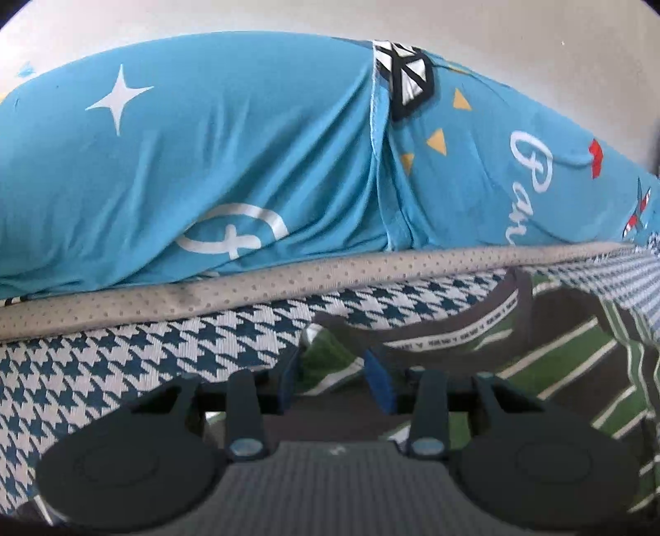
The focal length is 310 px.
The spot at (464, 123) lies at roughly 214 millimeters from the camera.
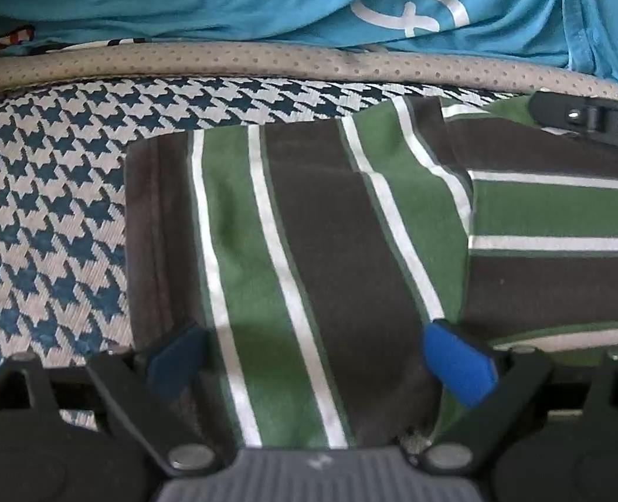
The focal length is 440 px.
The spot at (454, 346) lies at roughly 120 millimeters from the camera.
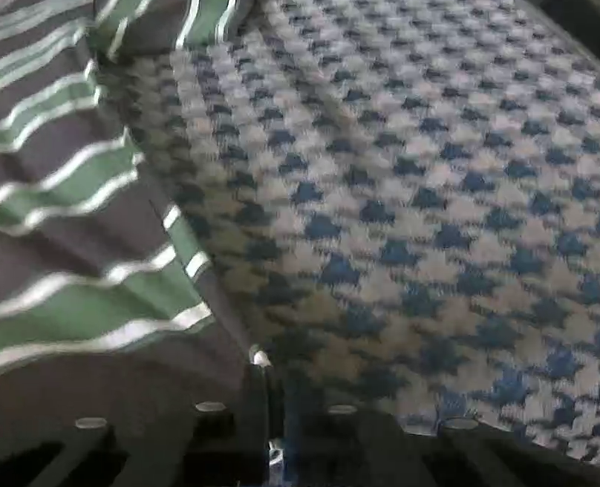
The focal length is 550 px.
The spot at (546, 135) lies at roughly 261 millimeters from the camera.
